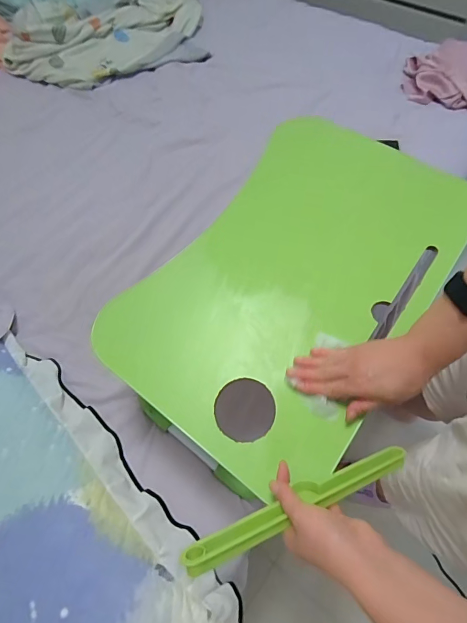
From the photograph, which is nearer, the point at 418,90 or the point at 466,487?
the point at 466,487

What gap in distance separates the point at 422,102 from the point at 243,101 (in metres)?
0.513

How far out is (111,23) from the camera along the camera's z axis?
1.063 m

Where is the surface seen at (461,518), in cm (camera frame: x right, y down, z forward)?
(25.6, 23.0, 40.2)

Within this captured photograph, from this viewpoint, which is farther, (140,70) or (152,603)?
(140,70)

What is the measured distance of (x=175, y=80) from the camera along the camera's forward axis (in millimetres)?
1073

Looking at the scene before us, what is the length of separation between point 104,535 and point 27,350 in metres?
0.405

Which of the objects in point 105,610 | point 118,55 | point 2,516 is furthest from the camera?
point 118,55

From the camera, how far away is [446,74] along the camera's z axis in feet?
3.101

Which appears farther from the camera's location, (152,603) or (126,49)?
(126,49)

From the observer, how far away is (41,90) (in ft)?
3.648

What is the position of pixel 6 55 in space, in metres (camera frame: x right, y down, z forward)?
(-0.720, -0.819, 1.138)

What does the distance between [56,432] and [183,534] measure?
0.283 metres

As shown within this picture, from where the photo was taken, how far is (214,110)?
1039 millimetres

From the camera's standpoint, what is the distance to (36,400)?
2.296ft

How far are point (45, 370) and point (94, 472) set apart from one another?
23.8 cm

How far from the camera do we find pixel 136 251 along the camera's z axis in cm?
88.8

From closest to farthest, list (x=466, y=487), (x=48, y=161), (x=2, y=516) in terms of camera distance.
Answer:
(x=466, y=487), (x=2, y=516), (x=48, y=161)

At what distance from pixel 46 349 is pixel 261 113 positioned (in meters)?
0.866

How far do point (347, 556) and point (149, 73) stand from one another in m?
1.276

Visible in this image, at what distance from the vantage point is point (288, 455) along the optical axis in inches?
17.61

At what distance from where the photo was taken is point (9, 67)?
113.8cm

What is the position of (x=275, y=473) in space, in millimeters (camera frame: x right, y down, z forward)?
(52, 194, 439)
